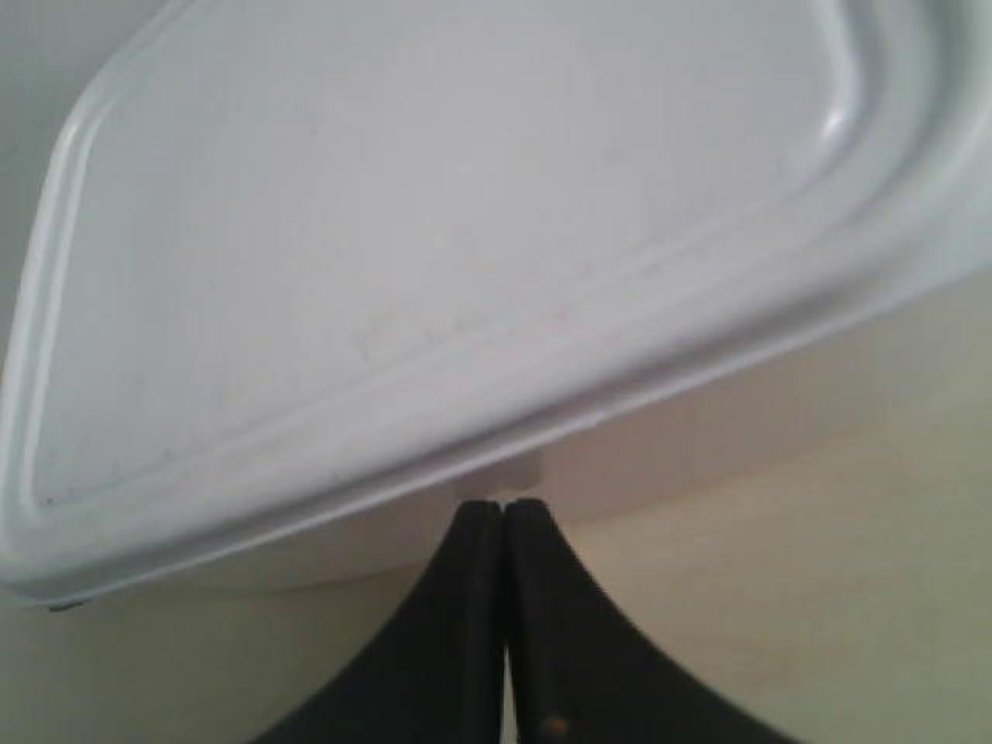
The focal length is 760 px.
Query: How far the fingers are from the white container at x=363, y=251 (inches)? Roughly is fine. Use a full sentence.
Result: Measured from the fingertips, the white container at x=363, y=251 is 2 in away.
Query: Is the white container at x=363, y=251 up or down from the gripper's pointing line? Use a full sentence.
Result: To aim directly at the white container at x=363, y=251, the end effector must shift, in its own frame, up.
